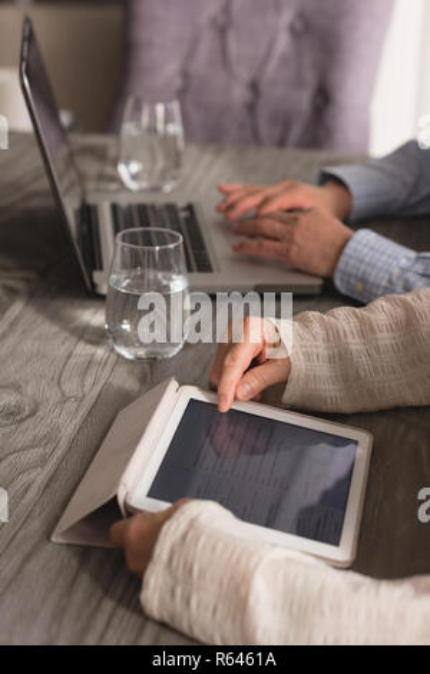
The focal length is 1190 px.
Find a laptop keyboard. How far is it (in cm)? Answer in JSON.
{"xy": [169, 222], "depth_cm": 152.1}
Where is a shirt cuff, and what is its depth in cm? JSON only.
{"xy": [373, 267], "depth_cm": 132.9}
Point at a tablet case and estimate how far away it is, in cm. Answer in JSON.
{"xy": [116, 469], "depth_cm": 99.0}
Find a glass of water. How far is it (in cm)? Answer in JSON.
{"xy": [146, 294], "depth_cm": 116.6}
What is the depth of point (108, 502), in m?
0.990
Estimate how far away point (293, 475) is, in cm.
102.0
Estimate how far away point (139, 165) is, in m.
1.685
